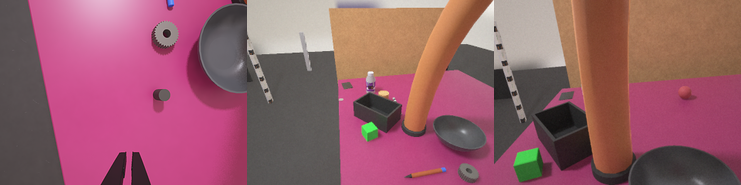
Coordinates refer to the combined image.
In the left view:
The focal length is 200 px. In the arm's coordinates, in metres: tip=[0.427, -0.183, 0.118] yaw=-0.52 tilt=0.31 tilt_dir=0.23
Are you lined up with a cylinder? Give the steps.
Cylinder: at (161, 95)
Going straight down, the gripper lands at: (110, 120)
Error right in the picture ≈ 0.082 m
Error up in the picture ≈ 0.044 m
Picture right, in the arm's axes = (cos(yaw), sin(yaw)) = (cos(-0.52), sin(-0.52)) = (0.868, -0.497)
Picture up, in the arm's axes = (-sin(yaw), cos(yaw)) = (0.497, 0.868)
Move = error right × picture right + error up × picture up = 0.082 × (0.868, -0.497) + 0.044 × (0.497, 0.868) = (0.093, -0.003) m
New position = tip + move = (0.427, -0.183) + (0.093, -0.003) = (0.520, -0.186) m
Distance to move = √(0.093² + (-0.003)²) = 0.093 m
Lined up (within 0.02 m)? 0.093 ≥ 0.02, so no
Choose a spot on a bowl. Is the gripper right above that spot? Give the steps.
Bowl: at (237, 48)
Going straight down, the gripper lands at: (110, 120)
Error right in the picture ≈ 0.253 m
Error up in the picture ≈ 0.133 m
Picture right, in the arm's axes = (cos(yaw), sin(yaw)) = (cos(-0.52), sin(-0.52)) = (0.868, -0.497)
Picture up, in the arm's axes = (-sin(yaw), cos(yaw)) = (0.497, 0.868)
Move = error right × picture right + error up × picture up = 0.253 × (0.868, -0.497) + 0.133 × (0.497, 0.868) = (0.286, -0.010) m
New position = tip + move = (0.427, -0.183) + (0.286, -0.010) = (0.713, -0.193) m
Distance to move = √(0.286² + (-0.010)²) = 0.286 m
Lined up (within 0.02 m)? 0.286 ≥ 0.02, so no
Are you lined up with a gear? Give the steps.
Gear: at (169, 33)
Going straight down, the gripper lands at: (110, 120)
Error right in the picture ≈ 0.105 m
Error up in the picture ≈ 0.153 m
Picture right, in the arm's axes = (cos(yaw), sin(yaw)) = (cos(-0.52), sin(-0.52)) = (0.868, -0.497)
Picture up, in the arm's axes = (-sin(yaw), cos(yaw)) = (0.497, 0.868)
Move = error right × picture right + error up × picture up = 0.105 × (0.868, -0.497) + 0.153 × (0.497, 0.868) = (0.167, 0.081) m
New position = tip + move = (0.427, -0.183) + (0.167, 0.081) = (0.594, -0.102) m
Distance to move = √(0.167² + 0.081²) = 0.186 m
Lined up (within 0.02 m)? 0.186 ≥ 0.02, so no
